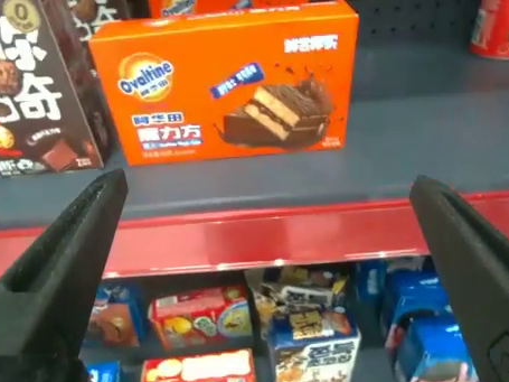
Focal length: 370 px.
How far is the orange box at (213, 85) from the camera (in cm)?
26.0
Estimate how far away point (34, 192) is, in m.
0.281
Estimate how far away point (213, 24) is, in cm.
23.4
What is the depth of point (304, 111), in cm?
26.7
